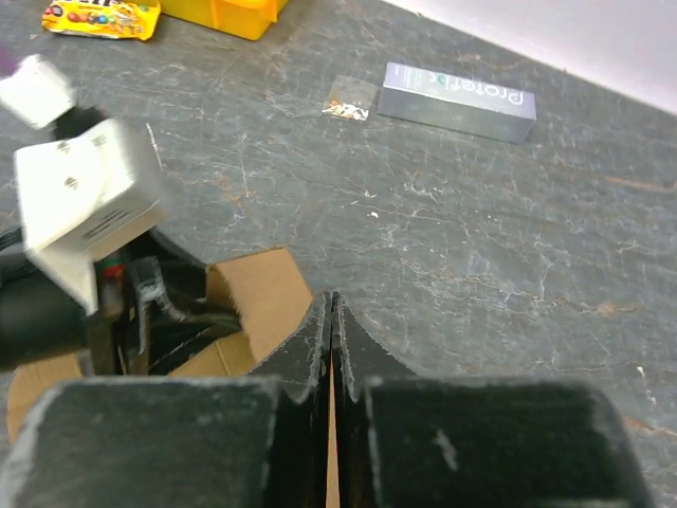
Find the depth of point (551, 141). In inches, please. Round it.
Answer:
~19in
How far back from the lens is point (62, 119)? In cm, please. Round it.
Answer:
~16cm
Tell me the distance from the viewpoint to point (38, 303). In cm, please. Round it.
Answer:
~19cm
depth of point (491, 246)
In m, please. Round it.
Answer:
~0.40m
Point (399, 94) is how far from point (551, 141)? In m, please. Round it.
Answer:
~0.19m
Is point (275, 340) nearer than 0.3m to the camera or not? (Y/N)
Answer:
Y
